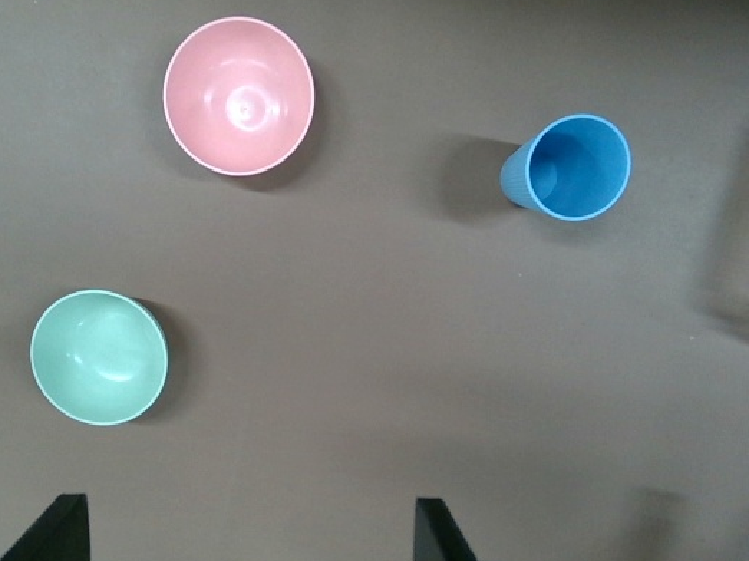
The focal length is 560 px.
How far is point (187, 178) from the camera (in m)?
0.56
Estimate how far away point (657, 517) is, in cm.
59.4
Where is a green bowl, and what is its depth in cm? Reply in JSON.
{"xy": [99, 355], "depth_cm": 58.6}
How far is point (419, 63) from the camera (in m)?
0.53
